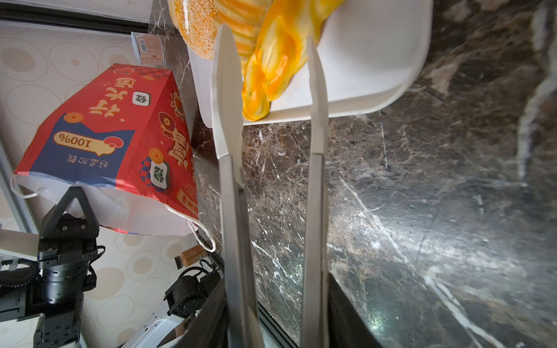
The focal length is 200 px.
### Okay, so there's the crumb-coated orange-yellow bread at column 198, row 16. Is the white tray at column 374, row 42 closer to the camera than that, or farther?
closer

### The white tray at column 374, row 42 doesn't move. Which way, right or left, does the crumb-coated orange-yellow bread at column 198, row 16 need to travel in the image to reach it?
right

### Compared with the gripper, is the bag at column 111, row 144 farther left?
yep

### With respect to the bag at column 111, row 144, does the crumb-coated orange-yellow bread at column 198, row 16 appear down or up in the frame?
up

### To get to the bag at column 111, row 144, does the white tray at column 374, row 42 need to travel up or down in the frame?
down

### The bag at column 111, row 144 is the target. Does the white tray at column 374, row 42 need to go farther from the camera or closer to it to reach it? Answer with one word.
farther

